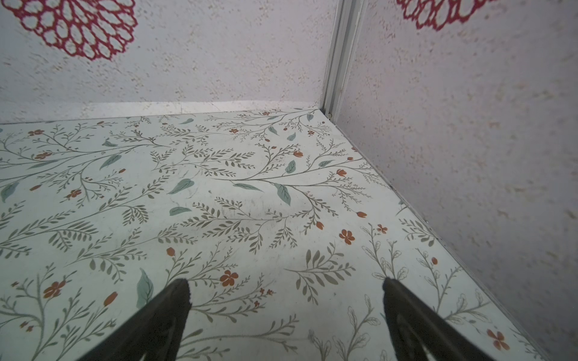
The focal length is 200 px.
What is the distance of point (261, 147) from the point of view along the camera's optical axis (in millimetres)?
335

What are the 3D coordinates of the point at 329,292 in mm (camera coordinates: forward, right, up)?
(180, 38, -98)

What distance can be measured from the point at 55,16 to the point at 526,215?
0.666 m

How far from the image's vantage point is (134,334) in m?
0.063

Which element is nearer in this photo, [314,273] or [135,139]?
[314,273]

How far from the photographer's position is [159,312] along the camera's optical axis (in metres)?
0.073

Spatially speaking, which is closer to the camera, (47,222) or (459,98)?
(47,222)

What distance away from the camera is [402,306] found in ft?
0.260

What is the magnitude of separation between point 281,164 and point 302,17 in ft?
0.975

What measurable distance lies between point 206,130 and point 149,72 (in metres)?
0.164

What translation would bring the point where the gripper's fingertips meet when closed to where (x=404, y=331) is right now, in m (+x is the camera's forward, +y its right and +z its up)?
(-0.014, 0.048, -0.008)

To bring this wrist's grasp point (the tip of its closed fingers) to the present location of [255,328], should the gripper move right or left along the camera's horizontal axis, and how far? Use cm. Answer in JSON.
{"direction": "left", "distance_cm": 2.3}

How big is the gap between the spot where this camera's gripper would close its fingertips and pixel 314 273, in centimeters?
10.7

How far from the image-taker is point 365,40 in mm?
392

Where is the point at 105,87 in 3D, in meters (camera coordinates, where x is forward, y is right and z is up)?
(0.380, -0.342, 0.155)

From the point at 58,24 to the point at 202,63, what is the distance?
210mm

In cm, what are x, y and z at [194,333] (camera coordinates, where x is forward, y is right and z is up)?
(15.1, -6.9, -11.1)

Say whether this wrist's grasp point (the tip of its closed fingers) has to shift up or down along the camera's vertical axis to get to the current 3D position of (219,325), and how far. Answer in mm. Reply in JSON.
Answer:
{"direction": "down", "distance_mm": 58}

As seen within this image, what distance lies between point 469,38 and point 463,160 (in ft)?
0.437

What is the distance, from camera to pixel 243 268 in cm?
18.9

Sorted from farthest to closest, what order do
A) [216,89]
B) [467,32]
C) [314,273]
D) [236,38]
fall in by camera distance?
[216,89] → [236,38] → [467,32] → [314,273]

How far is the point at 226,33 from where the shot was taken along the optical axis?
1.260 feet

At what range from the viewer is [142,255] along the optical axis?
0.624 feet

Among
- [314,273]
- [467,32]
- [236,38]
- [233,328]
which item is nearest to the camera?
[233,328]

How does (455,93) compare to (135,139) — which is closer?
(455,93)

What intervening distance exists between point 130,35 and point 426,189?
542mm

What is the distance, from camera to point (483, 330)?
0.549ft
